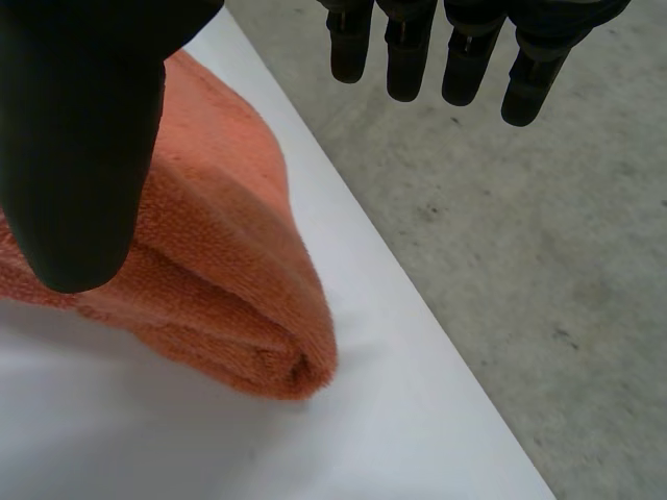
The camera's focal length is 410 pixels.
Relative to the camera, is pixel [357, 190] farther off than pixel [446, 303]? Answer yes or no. yes
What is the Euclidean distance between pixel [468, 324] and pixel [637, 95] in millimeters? 302
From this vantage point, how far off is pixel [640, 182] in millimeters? 414
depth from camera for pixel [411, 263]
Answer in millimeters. 540
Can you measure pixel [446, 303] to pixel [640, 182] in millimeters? 239
